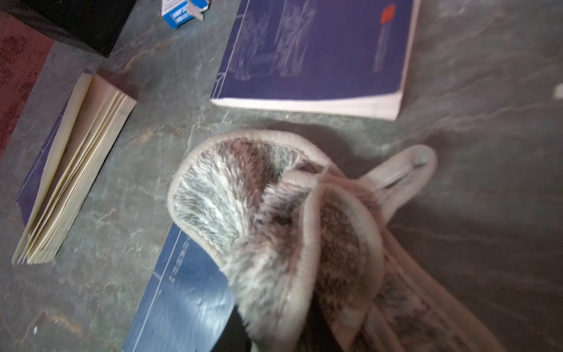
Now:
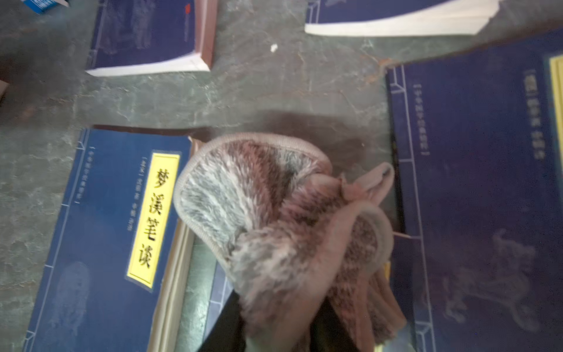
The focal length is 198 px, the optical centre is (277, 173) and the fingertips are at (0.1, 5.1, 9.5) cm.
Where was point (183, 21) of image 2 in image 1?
[376, 38]
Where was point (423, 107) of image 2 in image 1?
out of view
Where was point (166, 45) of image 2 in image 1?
[332, 76]
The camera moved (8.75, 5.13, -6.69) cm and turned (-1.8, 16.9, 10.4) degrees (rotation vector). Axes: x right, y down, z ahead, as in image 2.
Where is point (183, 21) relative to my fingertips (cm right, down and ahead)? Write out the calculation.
Match in image 1: (376, 38)
Lens distortion: small
Corrected for the turn = (376, 38) rotated by (1.8, -16.9, -10.4) degrees = (288, 30)
Shift in x = 288 - 183 = 105 px
Pixels from centre = 288 - 277 = 11 px
Depth = (focal length * move right - pixels from centre * move ahead) / shift = (198 * 8.75 - 11 * (-6.69)) / 105 = (1732.5 - (-73.59)) / 105 = 1806.09 / 105 = 17.2 cm
Right of the camera ~ -8.1 cm
Down from the camera ~ -12.4 cm
Offset = (right, down, depth) - fingertips = (-8.1, -12.4, 17.2) - (0.1, 5.1, 9.5) = (-8.2, -17.5, 7.7) cm
Between the fingers? no
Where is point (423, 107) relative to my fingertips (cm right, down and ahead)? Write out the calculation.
Match in image 1: out of view, so can't triangulate
Depth ~ 14.1 cm
Right of the camera ~ 10.4 cm
Down from the camera ~ -4.4 cm
Offset = (right, down, depth) - fingertips = (10.4, -4.4, 14.1) - (0.1, 5.1, 9.5) = (10.3, -9.5, 4.6) cm
Between the fingers? no
